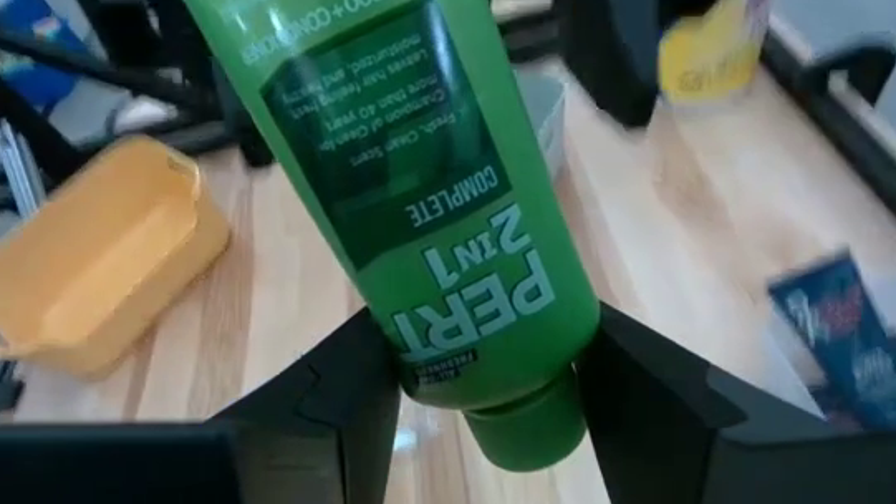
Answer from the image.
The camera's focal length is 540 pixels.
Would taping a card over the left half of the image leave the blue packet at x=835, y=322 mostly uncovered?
Yes.
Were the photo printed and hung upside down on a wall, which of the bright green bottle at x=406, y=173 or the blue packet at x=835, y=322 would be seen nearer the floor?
The bright green bottle.
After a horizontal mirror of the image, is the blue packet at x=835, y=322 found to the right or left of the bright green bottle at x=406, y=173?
Left.
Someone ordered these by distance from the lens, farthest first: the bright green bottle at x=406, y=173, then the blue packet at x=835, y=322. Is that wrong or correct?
Wrong.
